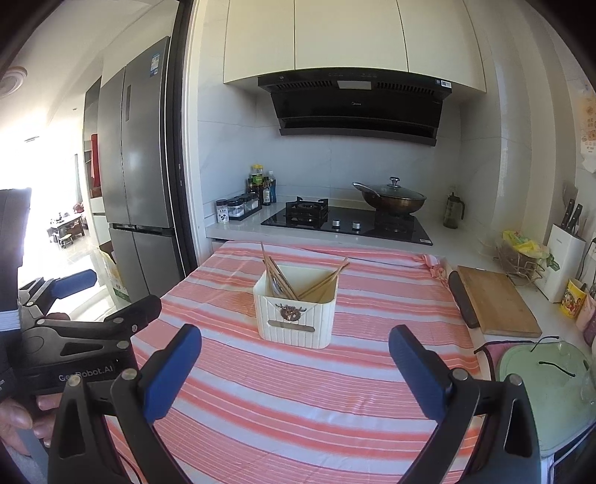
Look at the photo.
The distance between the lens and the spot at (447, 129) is 37.1in.
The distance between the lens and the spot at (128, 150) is 36.4in.
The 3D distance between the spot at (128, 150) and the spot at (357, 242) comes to 50.6in.
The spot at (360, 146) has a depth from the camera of 46.3in.
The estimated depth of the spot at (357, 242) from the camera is 33.0in.
